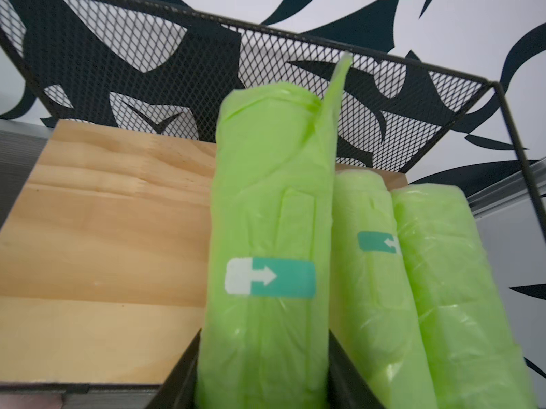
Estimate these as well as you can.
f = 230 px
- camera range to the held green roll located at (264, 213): 0.07m
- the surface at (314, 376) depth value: 0.06m
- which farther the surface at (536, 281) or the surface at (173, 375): the surface at (536, 281)
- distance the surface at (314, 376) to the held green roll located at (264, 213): 0.05m
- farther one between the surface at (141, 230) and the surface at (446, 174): the surface at (446, 174)
